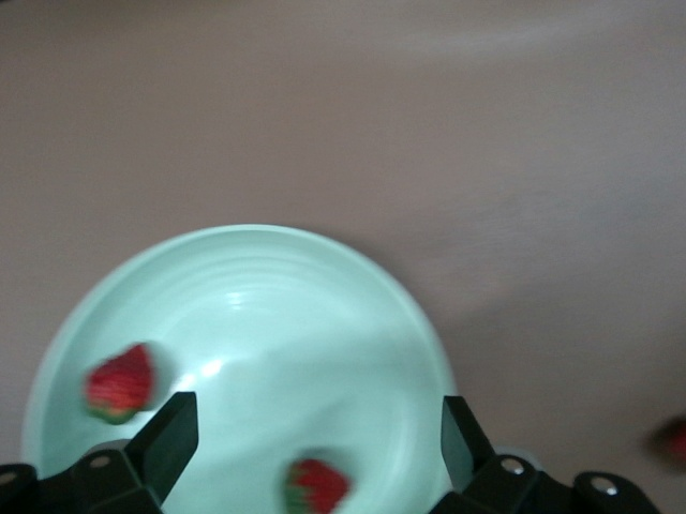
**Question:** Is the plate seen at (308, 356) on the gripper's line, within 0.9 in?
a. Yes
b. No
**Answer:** a

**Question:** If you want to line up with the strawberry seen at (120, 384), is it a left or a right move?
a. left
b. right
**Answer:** a

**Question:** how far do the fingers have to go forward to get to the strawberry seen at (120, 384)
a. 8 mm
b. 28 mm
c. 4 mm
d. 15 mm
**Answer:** b

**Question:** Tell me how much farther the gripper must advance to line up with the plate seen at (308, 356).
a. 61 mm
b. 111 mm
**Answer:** a

